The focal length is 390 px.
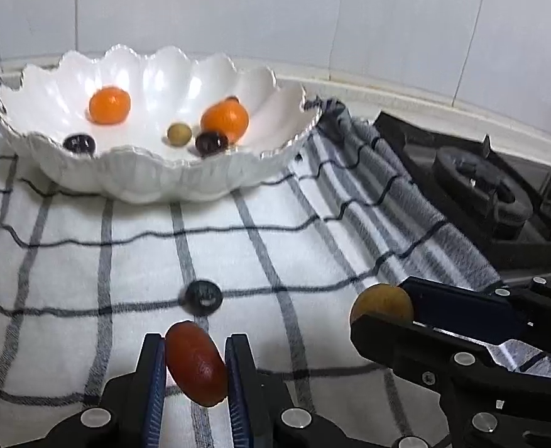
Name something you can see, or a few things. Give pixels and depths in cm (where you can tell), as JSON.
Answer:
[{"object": "small red oval fruit", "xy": [196, 373], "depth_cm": 11.0}, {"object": "checked cloth", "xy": [11, 323], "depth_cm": 17.1}, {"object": "white scalloped bowl", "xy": [87, 172], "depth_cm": 21.9}, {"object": "dark fruit", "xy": [203, 297], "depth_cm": 21.1}, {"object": "gas stove", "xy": [487, 190]}]

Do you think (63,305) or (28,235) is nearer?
(63,305)

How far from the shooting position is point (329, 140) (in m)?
0.43

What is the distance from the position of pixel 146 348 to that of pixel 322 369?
12.6 centimetres

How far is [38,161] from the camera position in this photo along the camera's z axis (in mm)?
218

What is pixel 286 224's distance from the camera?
302 mm

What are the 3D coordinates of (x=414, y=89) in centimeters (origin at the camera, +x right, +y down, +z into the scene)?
(23.4, -21.6, 57.7)

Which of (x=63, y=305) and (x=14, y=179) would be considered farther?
(x=14, y=179)

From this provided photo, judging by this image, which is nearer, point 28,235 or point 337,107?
point 28,235

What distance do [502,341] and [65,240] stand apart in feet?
0.84

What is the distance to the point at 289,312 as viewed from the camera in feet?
0.76

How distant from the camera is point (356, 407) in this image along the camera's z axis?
0.617 ft

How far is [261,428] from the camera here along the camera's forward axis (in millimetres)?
76

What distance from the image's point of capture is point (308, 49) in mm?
493

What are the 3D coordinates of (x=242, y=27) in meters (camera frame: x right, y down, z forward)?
(-0.031, -0.251, 0.450)

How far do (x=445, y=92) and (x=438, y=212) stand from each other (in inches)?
16.14

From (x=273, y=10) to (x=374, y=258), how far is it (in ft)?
1.14

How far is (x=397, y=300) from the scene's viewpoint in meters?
0.15
